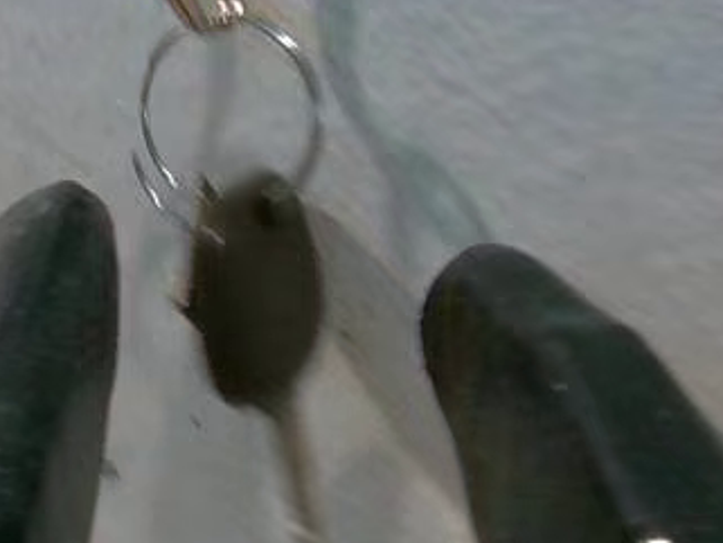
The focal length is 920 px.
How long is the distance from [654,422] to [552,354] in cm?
1.3

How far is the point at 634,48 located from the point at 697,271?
0.027 metres

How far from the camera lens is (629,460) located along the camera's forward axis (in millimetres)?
70

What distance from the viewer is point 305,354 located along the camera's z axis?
0.149 metres

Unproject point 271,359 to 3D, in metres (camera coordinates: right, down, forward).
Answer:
(-0.015, 0.014, 0.147)

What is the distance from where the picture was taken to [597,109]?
0.363ft

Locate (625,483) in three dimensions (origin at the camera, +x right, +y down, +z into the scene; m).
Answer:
(0.018, 0.015, 0.068)

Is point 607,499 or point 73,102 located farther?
point 73,102

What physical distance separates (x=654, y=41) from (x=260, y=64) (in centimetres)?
5.5

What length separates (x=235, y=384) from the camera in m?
0.147

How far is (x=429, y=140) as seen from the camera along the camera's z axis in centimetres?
12.5

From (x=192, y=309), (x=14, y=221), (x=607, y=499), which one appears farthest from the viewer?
(x=192, y=309)

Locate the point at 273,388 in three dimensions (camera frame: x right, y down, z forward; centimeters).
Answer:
(-1.5, 1.9, 14.9)

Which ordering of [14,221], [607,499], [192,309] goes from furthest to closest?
1. [192,309]
2. [14,221]
3. [607,499]

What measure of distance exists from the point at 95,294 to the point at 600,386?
46mm

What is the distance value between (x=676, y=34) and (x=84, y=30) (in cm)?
9.6

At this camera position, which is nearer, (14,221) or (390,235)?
(14,221)

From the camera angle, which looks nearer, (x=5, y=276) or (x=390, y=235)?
(x=5, y=276)

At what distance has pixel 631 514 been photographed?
66mm

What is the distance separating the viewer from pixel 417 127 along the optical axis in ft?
0.410

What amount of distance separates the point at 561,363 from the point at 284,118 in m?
0.065

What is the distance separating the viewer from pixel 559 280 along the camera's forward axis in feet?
0.370

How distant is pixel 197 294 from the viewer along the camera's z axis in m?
0.143
